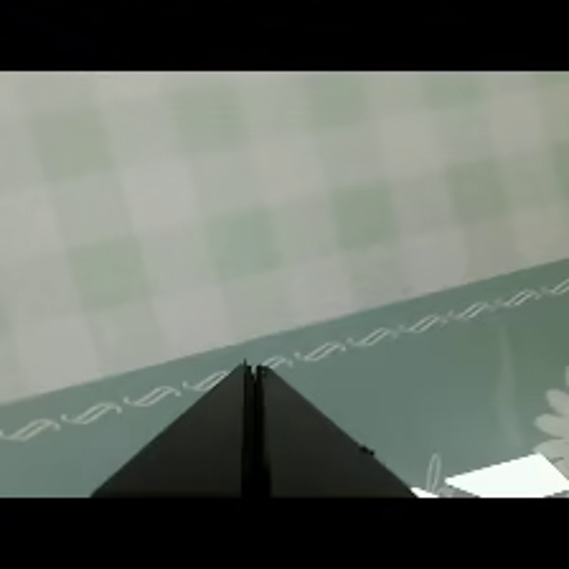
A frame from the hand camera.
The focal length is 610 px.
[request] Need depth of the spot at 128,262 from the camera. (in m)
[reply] 0.351 metres.
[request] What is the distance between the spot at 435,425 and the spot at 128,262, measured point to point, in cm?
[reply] 22.2 centimetres.
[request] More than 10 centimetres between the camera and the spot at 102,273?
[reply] Yes.
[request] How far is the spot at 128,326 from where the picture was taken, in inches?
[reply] 13.9 inches.
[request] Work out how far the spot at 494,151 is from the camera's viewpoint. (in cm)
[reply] 40.0 centimetres.
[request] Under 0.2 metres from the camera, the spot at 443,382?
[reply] No.
